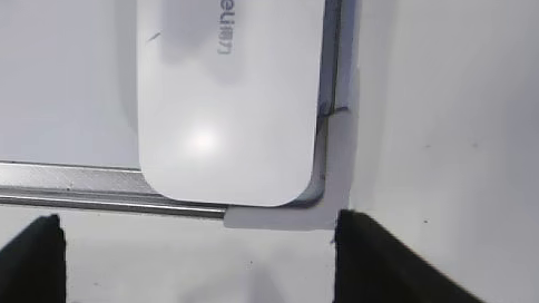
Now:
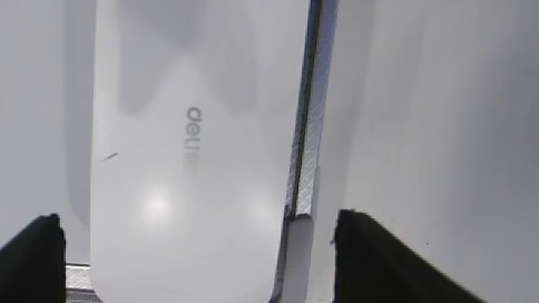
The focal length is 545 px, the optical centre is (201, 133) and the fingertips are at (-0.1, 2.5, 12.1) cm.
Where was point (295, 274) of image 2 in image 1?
[337, 171]
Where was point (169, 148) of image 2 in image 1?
[206, 24]
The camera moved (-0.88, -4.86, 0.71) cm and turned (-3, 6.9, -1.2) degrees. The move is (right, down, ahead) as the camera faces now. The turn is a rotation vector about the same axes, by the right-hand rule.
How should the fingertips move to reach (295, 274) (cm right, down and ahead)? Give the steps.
Match in image 1: (337, 171)
Lens distortion: small
Without the rotation = (337, 171) rotated by (3, -6.9, 1.2) degrees = (268, 144)
Shift in y = 144 - 274 = -130 px
Pixels from centre = 144 - 133 = 11 px
Depth = (focal length * move down - pixels from centre * move ahead) / shift = (545 * (-4.86) - 11 * 0.71) / (-130) = (-2648.7 - 7.81) / (-130) = -2656.51 / (-130) = 20.4 cm
Right of the camera = (x - centre x) * depth / focal length = (295 - 201) * 20.4 / 545 = 3.5 cm
Down from the camera = (y - centre y) * depth / focal length = (274 - 133) * 20.4 / 545 = 5.3 cm
Offset = (right, down, depth) - fingertips = (3.5, 5.3, 20.4) - (-0.1, 2.5, 12.1) = (3.6, 2.8, 8.3) cm
Between the fingers? no
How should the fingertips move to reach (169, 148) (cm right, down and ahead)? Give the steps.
Match in image 1: (206, 24)
Lens distortion: small
Without the rotation = (206, 24) rotated by (3, -6.9, 1.2) degrees = (142, -7)
Shift in y = -7 - 148 = -155 px
Pixels from centre = -7 - 133 = -140 px
Depth = (focal length * move down - pixels from centre * move ahead) / shift = (545 * (-4.86) - (-140) * 0.71) / (-155) = (-2648.7 - (-99.4)) / (-155) = -2549.3 / (-155) = 16.4 cm
Right of the camera = (x - centre x) * depth / focal length = (169 - 201) * 16.4 / 545 = -1.0 cm
Down from the camera = (y - centre y) * depth / focal length = (148 - 133) * 16.4 / 545 = 0.5 cm
Offset = (right, down, depth) - fingertips = (-1.0, 0.5, 16.4) - (-0.1, 2.5, 12.1) = (-0.9, -2.0, 4.3) cm
Between the fingers? no
